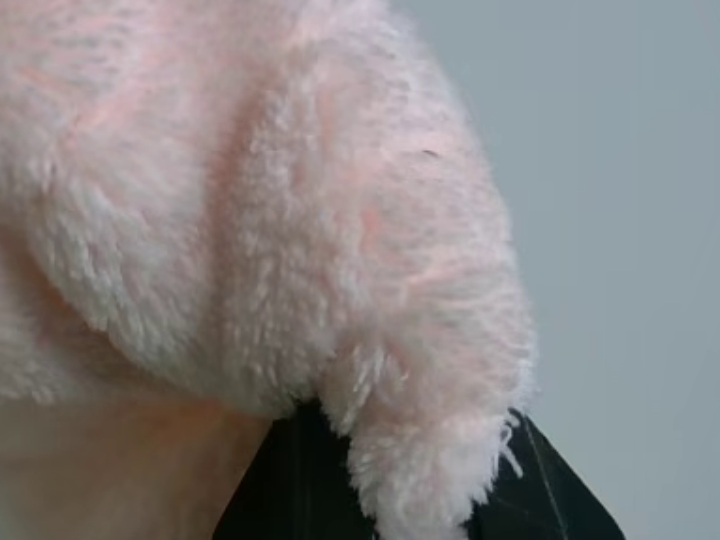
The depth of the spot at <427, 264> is 7cm.
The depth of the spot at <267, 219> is 7cm.
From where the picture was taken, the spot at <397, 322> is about 7cm away.
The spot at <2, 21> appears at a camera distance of 7cm.
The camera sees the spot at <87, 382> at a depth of 8cm.
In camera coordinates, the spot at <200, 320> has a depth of 7cm.
